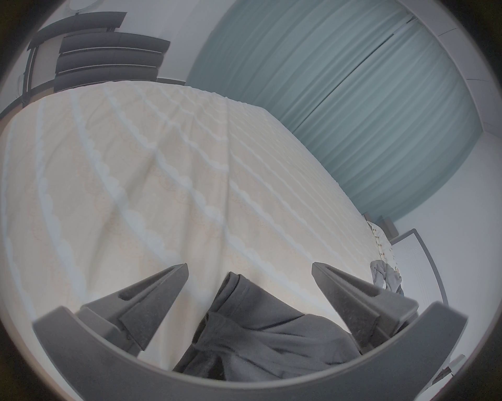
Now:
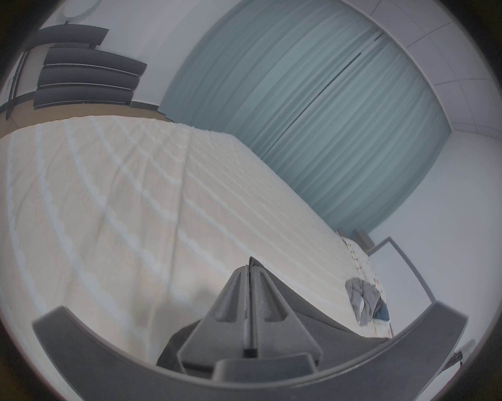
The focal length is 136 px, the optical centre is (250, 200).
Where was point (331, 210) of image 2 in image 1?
[360, 191]
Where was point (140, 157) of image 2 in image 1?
[184, 115]
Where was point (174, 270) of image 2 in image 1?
[227, 215]
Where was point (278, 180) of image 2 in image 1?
[309, 155]
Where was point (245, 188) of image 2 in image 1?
[282, 155]
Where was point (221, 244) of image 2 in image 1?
[268, 199]
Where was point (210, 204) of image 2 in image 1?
[254, 162]
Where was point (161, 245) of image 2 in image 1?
[215, 190]
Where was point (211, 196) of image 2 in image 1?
[255, 157]
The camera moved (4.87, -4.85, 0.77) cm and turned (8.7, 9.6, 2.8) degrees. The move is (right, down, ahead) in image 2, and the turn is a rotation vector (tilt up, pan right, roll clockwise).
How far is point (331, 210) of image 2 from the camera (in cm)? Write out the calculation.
Match in image 1: (360, 191)
Lens distortion: too large to triangulate
Estimated depth ~ 145.2 cm
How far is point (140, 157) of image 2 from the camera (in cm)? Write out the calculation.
Match in image 1: (184, 115)
Lens distortion: too large to triangulate
Estimated depth ~ 25.0 cm
